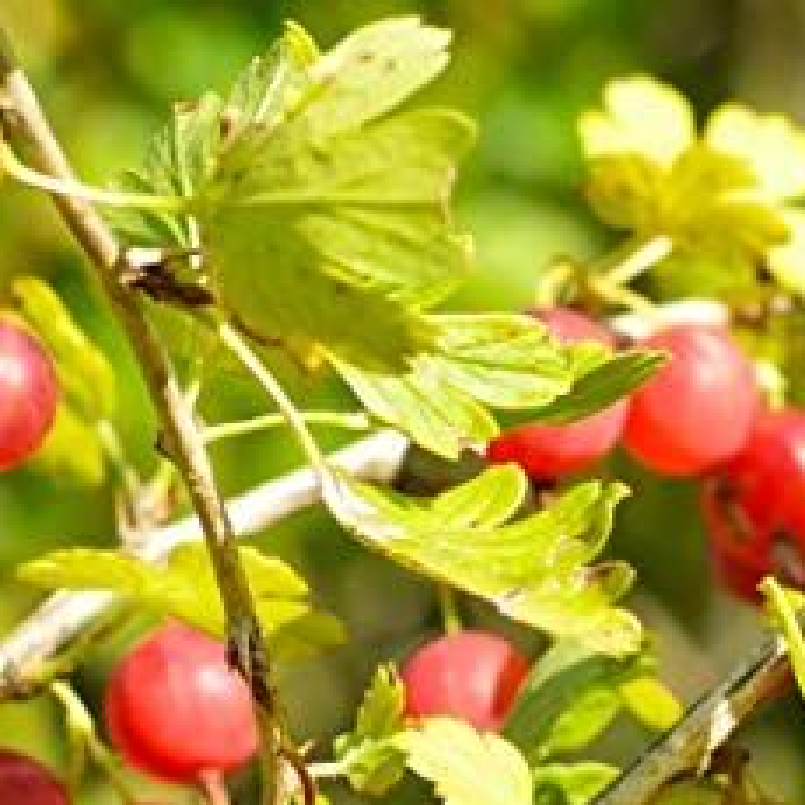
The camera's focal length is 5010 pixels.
In this image, is the serrated leaf at (341, 197) narrower than 0.01m? Reply YES or NO.
Answer: NO
